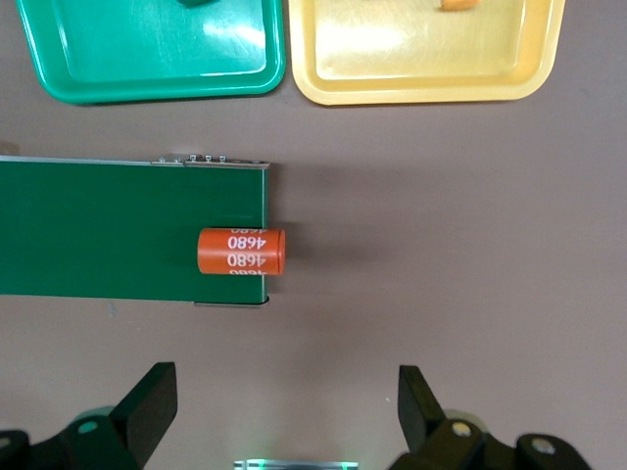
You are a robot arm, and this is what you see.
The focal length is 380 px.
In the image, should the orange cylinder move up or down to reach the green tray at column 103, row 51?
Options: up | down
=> up
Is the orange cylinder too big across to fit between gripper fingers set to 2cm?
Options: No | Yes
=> Yes
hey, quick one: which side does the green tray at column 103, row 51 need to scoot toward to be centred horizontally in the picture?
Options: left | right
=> right
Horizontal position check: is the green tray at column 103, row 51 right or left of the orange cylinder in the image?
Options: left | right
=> left
